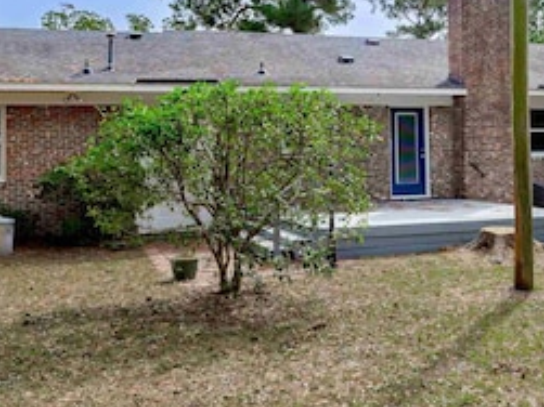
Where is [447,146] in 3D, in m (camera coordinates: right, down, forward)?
(3.62, -1.20, 14.66)

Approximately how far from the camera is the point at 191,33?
1662 cm

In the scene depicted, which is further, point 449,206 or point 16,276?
point 449,206

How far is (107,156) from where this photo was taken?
714 centimetres

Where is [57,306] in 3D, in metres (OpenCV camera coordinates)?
(-2.21, 1.05, 7.74)

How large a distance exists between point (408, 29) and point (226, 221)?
24452 mm

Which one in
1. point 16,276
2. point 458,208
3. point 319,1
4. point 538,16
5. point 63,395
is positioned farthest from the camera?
point 538,16

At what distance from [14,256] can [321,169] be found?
6105 millimetres

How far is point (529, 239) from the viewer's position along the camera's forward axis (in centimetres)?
784

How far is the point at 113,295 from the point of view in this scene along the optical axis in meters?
8.23

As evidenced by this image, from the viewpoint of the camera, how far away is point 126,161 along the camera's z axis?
7126 mm

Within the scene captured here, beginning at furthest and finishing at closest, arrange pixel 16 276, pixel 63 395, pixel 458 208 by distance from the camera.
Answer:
pixel 458 208 → pixel 16 276 → pixel 63 395

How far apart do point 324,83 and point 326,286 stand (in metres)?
6.17

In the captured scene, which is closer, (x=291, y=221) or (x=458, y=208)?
(x=291, y=221)

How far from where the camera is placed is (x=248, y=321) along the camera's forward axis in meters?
6.92

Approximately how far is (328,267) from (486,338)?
1.64m

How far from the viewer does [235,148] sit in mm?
7041

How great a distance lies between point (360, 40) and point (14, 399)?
14232 millimetres

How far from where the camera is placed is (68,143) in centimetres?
1272

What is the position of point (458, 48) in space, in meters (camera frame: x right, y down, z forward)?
(3.87, -3.22, 14.64)

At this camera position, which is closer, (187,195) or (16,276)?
(187,195)

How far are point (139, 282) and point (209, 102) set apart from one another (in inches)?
119

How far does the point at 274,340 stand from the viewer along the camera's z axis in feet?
20.6
